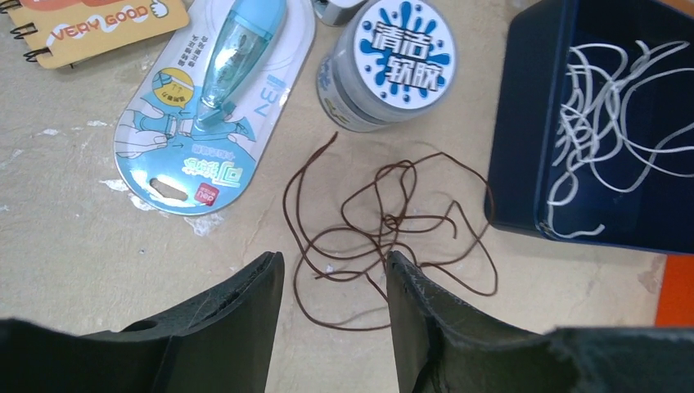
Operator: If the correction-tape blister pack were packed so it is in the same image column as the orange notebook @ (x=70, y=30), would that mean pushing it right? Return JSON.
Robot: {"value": "no"}
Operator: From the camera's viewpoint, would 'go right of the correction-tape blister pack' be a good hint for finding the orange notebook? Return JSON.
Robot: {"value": "no"}
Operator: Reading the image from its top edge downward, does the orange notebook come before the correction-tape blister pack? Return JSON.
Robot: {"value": "yes"}
